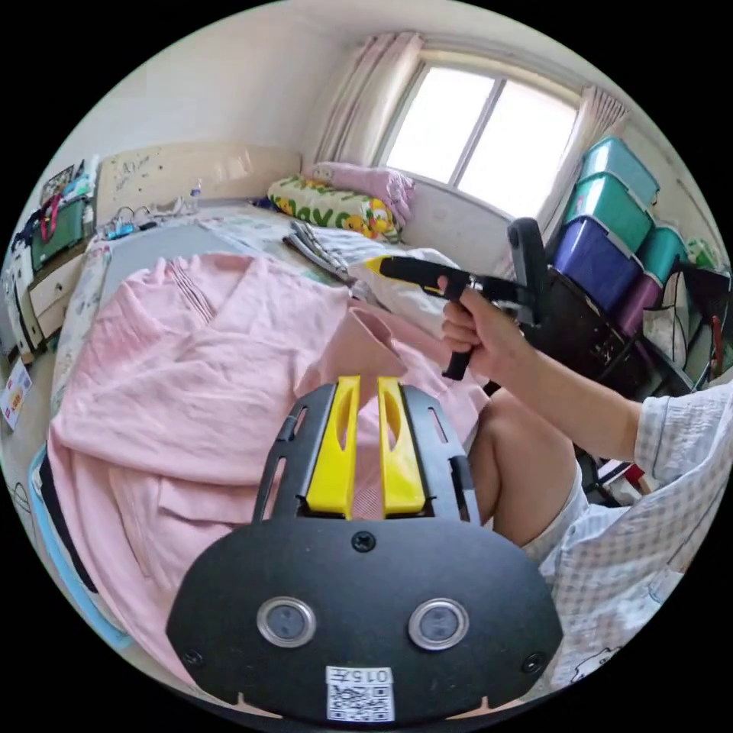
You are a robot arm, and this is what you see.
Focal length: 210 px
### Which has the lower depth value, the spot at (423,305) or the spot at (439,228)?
spot at (423,305)

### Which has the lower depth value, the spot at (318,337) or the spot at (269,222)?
spot at (318,337)

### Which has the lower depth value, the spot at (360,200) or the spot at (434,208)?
spot at (360,200)

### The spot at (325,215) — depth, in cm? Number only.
112.3

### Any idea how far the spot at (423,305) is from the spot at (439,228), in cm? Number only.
148.8

